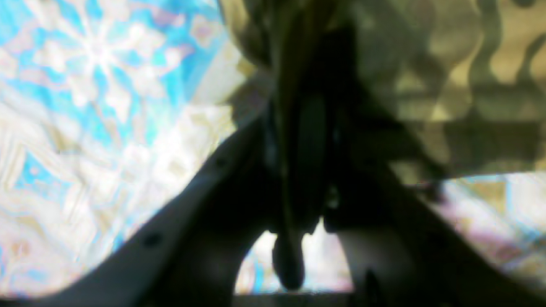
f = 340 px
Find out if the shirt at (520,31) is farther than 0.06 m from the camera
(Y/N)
Y.

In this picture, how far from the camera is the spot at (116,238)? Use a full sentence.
The distance between the lens and the spot at (116,238) is 0.197 m.

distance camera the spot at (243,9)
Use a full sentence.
From the look of it, the spot at (243,9) is 0.111 m from the camera.

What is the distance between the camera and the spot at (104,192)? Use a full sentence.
The distance between the lens and the spot at (104,192) is 0.181 m.

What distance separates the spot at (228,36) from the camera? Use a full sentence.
Seen from the camera, the spot at (228,36) lies at a depth of 0.124 m.

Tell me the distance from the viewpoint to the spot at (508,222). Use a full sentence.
The distance from the camera to the spot at (508,222) is 0.141 m.

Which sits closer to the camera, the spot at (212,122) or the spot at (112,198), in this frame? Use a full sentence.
Between the spot at (212,122) and the spot at (112,198), the lens is nearest to the spot at (212,122).

